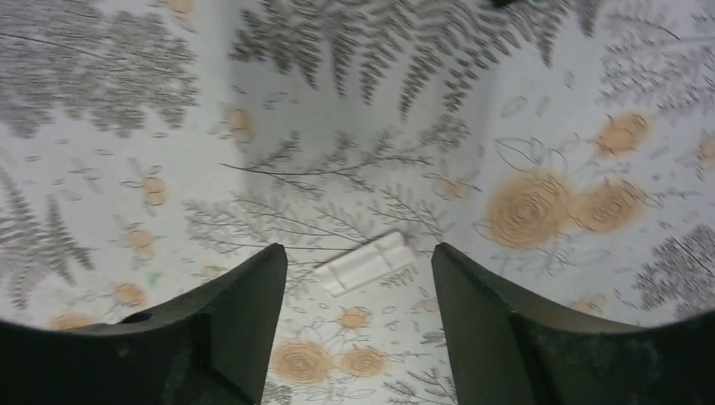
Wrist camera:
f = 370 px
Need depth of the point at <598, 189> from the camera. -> 7.3 inches
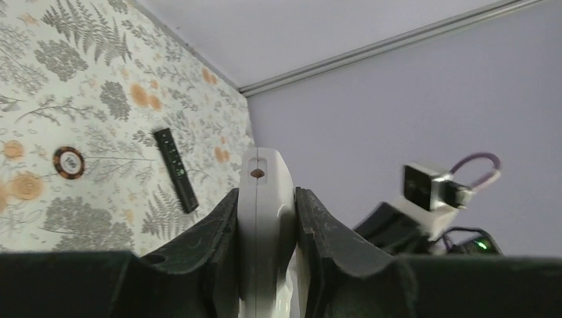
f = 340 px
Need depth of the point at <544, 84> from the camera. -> 32.4 inches
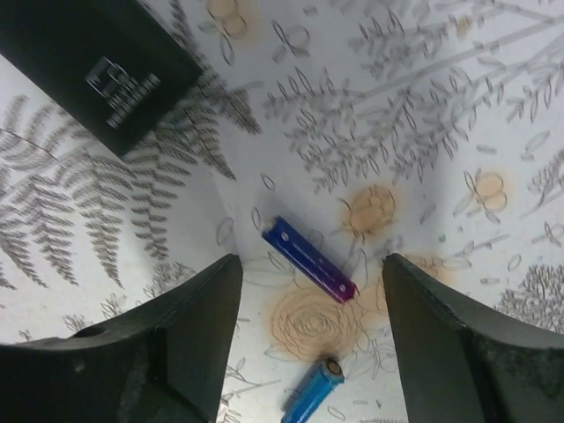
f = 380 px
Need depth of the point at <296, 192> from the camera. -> 5.5 inches
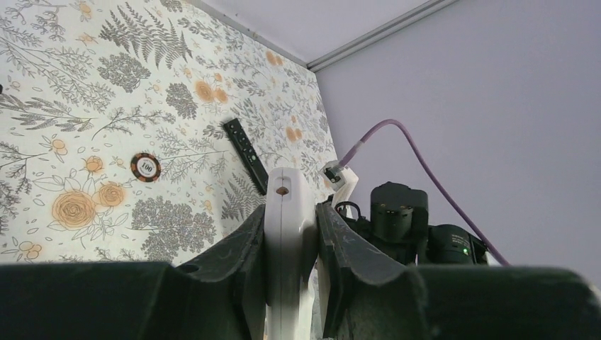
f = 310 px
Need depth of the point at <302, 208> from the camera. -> 4.6 inches
